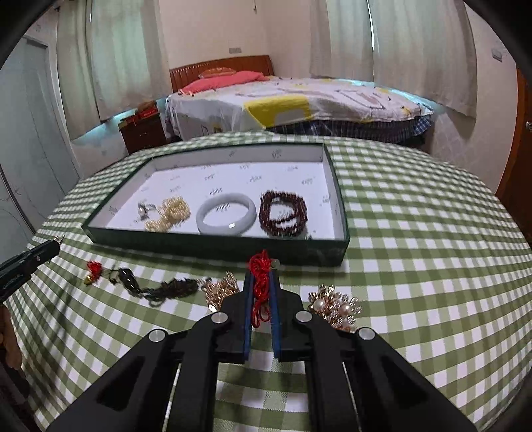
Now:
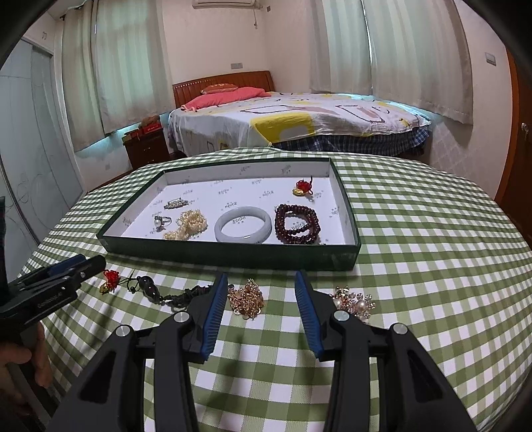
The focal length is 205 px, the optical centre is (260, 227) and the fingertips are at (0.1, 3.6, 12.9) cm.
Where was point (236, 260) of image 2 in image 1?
[216, 252]
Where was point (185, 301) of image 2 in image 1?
[162, 295]
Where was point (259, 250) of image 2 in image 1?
[240, 242]
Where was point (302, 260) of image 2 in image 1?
[285, 253]
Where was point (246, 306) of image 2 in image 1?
[222, 302]
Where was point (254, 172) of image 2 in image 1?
[243, 157]
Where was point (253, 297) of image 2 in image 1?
[230, 293]
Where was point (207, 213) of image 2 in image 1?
[190, 200]
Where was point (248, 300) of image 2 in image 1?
[224, 296]
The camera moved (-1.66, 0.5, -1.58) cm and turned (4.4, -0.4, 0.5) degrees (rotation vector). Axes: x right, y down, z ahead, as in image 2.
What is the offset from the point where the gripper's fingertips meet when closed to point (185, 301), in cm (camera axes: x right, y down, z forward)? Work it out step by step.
Match in image 1: (162, 295)
Lens distortion: too large to triangulate
Depth ≈ 17.0 cm
Right of the camera ≈ -6.8 cm
Down from the camera ≈ 6.8 cm
From the fingertips = (right, down, depth) − fingertips = (-6.8, 6.8, 17.0) − (0.1, 3.6, 12.9) = (-6.9, 3.2, 4.1) cm
Between the fingers? no
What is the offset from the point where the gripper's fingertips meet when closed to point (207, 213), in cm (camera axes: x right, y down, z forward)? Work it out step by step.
Match in image 1: (190, 200)
Lens distortion: too large to triangulate
Depth ≈ 28.7 cm
Right of the camera ≈ -7.5 cm
Down from the camera ≈ -2.1 cm
From the fingertips = (right, down, depth) − fingertips = (-7.5, -2.1, 28.7) − (0.1, 3.6, 12.9) = (-7.6, -5.7, 15.8) cm
Between the fingers? no
